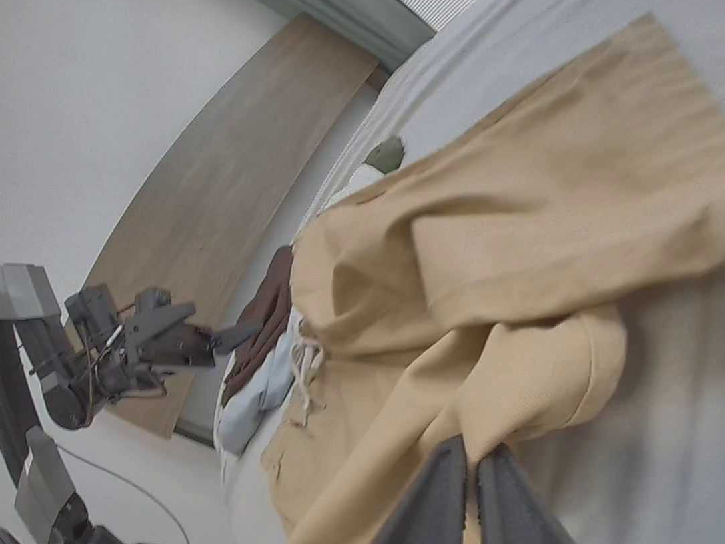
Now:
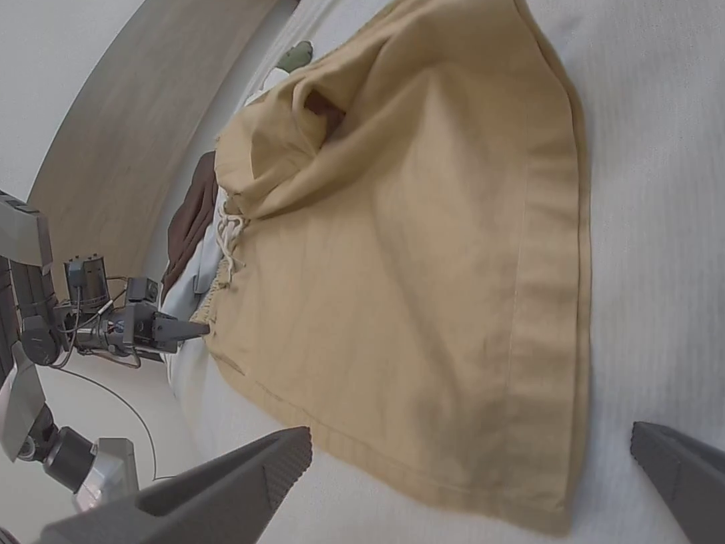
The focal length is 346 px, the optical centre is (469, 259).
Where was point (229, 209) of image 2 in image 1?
[306, 331]
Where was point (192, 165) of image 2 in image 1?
[268, 254]
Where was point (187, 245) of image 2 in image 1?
[256, 353]
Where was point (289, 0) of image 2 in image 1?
[370, 90]
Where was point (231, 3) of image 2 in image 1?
[313, 91]
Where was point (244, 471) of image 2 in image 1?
on the gripper
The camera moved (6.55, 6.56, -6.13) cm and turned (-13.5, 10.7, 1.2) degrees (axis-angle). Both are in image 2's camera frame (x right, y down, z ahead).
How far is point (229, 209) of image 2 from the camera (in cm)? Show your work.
In image 1: (306, 331)
Lens distortion: too large to triangulate
Estimated depth ≈ 38.9 cm
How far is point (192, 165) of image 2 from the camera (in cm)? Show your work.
In image 1: (268, 254)
Lens distortion: too large to triangulate
Estimated depth ≈ 87.1 cm
